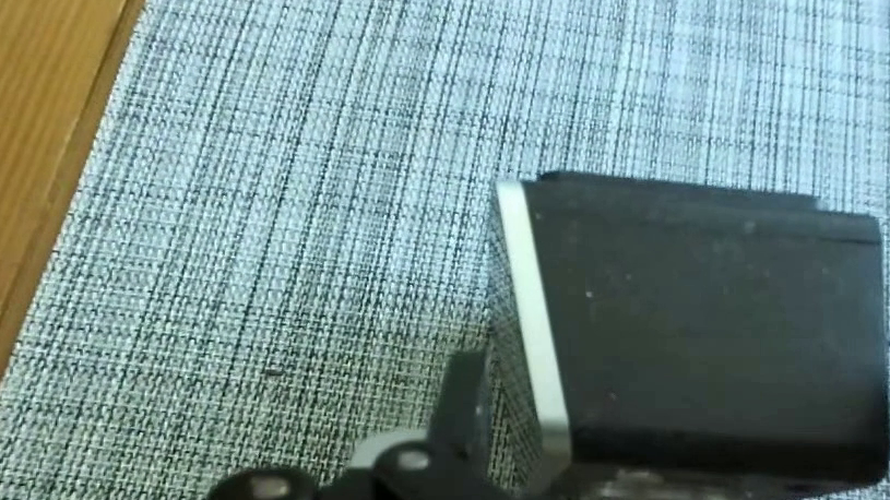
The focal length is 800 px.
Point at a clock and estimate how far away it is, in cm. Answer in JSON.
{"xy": [713, 332], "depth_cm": 16.2}
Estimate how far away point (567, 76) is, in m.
0.287
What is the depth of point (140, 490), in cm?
22.8
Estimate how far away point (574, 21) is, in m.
0.295
